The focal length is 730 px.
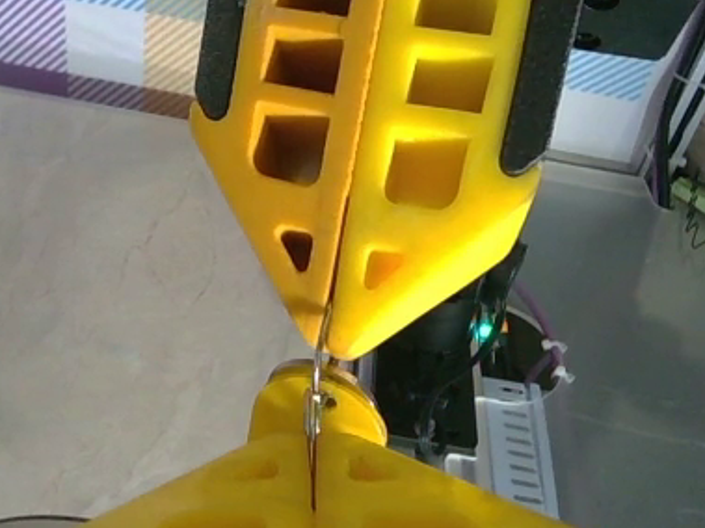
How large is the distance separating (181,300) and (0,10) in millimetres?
442

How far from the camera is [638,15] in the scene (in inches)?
5.46

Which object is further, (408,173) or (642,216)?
(642,216)

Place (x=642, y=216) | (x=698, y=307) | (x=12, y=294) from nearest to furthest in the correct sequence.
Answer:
(x=12, y=294), (x=698, y=307), (x=642, y=216)

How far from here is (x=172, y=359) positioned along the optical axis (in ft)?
1.655

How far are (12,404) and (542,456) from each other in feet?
1.128

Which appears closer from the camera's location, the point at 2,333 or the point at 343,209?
the point at 343,209

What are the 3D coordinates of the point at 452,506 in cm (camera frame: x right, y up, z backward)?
(1.0, -2.4, -7.5)

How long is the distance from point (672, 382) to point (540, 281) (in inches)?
5.01

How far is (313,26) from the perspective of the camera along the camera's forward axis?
0.098m

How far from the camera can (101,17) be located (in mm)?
747

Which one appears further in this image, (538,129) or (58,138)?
(58,138)

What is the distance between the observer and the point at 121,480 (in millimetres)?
432

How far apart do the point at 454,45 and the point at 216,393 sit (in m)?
0.424

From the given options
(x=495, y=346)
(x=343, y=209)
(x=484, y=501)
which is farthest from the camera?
(x=495, y=346)

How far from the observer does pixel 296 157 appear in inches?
4.22

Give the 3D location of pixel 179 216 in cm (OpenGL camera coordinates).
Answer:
(-14.9, 4.1, -62.0)

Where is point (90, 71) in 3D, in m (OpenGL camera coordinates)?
(-0.295, 0.216, -0.790)

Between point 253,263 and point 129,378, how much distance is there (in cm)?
14.9

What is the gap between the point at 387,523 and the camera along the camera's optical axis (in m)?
0.075

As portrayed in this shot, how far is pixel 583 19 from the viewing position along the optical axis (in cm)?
14.3

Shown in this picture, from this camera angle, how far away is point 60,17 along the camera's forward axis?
2.461ft

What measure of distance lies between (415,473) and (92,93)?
817 mm
